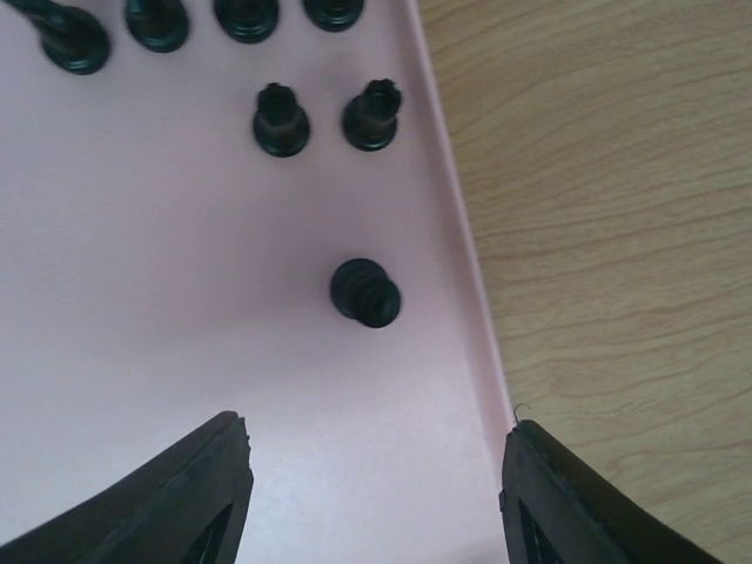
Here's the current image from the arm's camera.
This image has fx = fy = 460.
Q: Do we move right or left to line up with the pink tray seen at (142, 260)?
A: left
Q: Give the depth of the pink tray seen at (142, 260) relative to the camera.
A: 14 centimetres
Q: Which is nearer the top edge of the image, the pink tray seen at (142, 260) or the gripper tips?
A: the pink tray seen at (142, 260)
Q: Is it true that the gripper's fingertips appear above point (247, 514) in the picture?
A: yes
